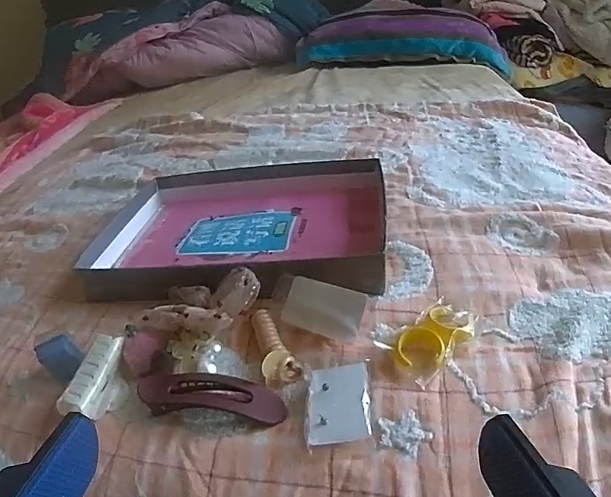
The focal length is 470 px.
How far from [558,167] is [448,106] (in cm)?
30.6

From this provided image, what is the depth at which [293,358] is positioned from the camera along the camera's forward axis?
34.9 cm

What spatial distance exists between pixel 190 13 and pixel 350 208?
130.6 cm

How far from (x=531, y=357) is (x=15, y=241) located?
2.161 ft

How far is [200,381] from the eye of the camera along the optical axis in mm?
321

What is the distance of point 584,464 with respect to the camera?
24.0 cm

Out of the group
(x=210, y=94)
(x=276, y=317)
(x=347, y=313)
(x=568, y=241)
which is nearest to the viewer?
(x=347, y=313)

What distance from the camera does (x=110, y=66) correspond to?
137.9 cm

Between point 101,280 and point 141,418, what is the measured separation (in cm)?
16.2

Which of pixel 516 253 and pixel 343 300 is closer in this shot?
pixel 343 300

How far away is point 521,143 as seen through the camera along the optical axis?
679mm

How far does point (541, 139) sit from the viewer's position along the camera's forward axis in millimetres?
699

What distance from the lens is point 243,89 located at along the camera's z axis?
1220 millimetres

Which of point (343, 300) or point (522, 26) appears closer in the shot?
point (343, 300)

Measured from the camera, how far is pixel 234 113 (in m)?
0.99

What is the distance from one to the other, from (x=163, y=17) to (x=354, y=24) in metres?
0.65

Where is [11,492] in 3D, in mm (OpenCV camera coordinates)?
(-60, 48, 71)

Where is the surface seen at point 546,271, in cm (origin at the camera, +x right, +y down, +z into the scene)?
(22.9, 1.8, 40.2)

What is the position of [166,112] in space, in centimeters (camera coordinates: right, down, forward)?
(-35.7, -35.8, 114.6)

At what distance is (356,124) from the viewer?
815mm

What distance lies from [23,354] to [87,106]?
4.037 ft

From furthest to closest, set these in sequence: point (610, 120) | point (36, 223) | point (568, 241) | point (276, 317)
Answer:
point (610, 120)
point (36, 223)
point (568, 241)
point (276, 317)

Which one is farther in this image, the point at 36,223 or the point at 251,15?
the point at 251,15
